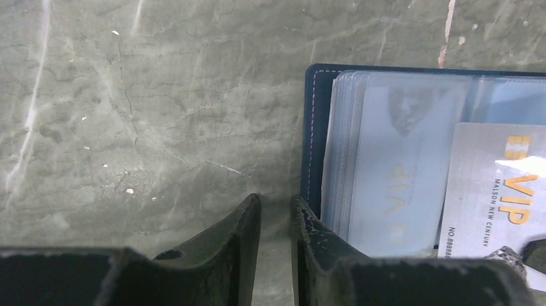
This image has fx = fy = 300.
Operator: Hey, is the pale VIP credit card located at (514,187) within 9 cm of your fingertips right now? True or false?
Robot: False
